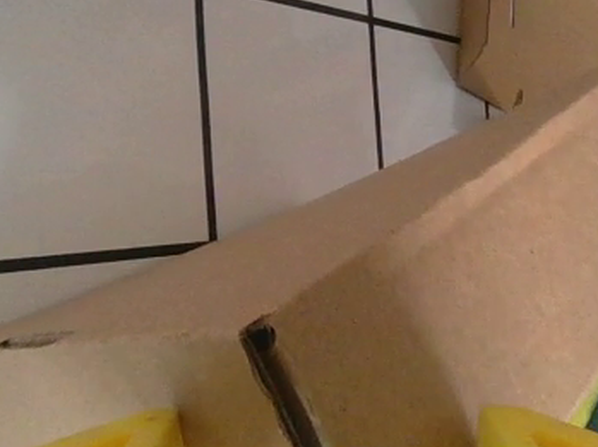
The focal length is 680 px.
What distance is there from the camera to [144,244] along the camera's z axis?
0.235 metres

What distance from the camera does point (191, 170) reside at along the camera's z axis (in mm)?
248

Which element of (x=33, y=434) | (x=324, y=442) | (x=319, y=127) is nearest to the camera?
(x=324, y=442)

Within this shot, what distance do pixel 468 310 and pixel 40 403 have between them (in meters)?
0.086

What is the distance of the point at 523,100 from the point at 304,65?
185 mm

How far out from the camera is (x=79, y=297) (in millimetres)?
218

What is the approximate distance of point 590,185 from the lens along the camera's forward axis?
0.425 feet

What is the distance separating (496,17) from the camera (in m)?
0.393

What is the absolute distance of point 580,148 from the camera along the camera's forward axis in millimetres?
131

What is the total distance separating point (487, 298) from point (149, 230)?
15.6 cm

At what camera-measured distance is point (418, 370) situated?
0.295ft

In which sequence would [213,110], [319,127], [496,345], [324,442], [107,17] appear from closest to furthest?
[324,442], [496,345], [107,17], [213,110], [319,127]

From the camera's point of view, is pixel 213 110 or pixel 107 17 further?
pixel 213 110

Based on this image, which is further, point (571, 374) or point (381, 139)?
point (381, 139)

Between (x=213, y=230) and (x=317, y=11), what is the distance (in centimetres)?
11.3

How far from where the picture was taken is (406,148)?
0.336m

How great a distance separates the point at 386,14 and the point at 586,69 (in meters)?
0.226

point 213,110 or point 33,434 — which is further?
point 213,110

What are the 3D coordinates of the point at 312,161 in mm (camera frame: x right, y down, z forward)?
(6, -27, 291)

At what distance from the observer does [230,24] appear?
0.263 m

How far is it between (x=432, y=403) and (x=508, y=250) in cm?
3.2

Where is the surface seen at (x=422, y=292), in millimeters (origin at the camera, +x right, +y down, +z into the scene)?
(17, 9, 93)

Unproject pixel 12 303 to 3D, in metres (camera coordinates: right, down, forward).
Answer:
(-0.085, 0.024, 0.204)
